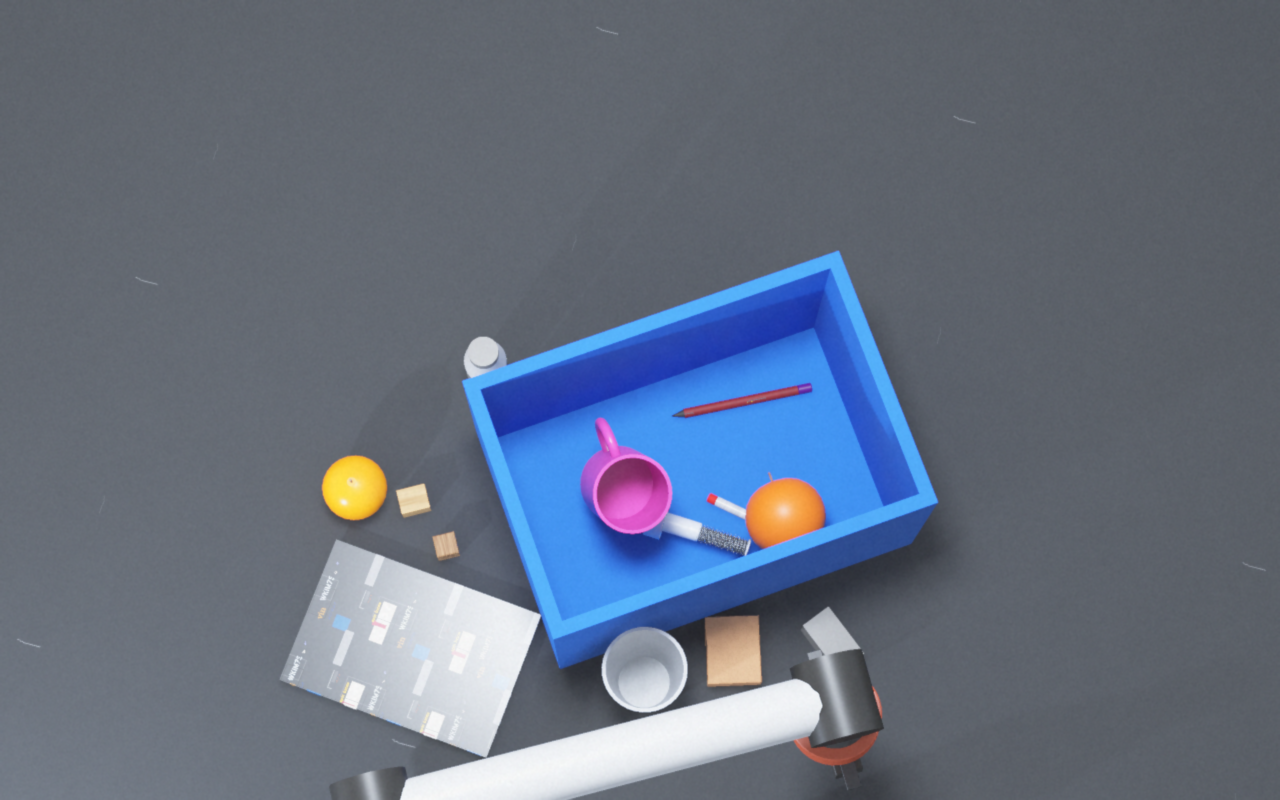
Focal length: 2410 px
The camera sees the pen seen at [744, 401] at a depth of 2.48 m.
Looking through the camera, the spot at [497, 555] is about 2.46 m away.
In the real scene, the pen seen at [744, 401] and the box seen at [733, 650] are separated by 0.26 m, point to point.
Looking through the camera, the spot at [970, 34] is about 2.59 m away.
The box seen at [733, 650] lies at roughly 2.41 m from the camera.
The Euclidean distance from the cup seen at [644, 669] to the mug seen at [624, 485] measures 0.19 m.
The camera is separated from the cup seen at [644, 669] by 2.42 m.
